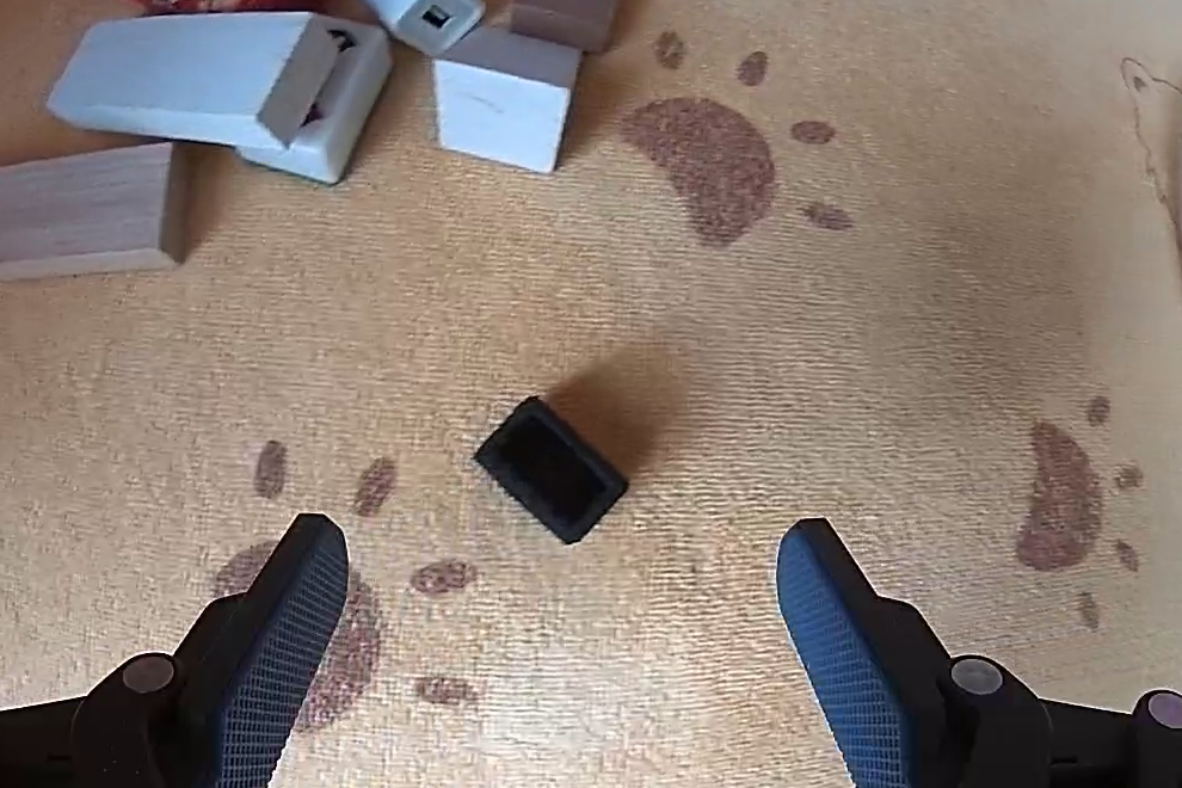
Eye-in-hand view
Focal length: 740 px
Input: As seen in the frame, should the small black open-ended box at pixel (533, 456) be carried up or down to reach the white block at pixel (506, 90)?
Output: Up.
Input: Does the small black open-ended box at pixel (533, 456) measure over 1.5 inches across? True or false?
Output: False.
